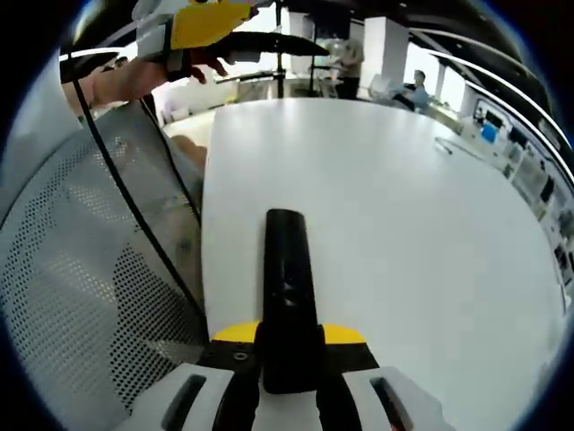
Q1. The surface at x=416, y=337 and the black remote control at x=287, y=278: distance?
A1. 12.1 centimetres

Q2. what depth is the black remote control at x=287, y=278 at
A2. 12.8 centimetres

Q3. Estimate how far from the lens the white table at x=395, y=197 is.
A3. 21.9 centimetres

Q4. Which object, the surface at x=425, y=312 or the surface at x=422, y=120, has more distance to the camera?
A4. the surface at x=422, y=120

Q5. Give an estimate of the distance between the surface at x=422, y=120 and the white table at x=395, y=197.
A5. 80.1 centimetres

